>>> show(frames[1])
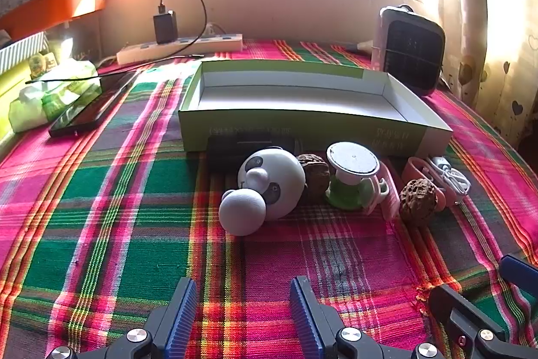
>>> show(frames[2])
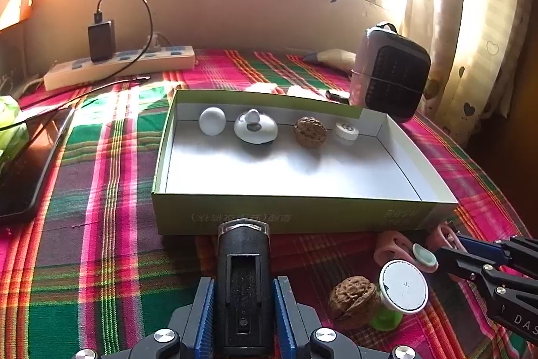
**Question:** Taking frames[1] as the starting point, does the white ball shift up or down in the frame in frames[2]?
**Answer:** up

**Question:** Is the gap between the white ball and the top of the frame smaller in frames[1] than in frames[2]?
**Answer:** no

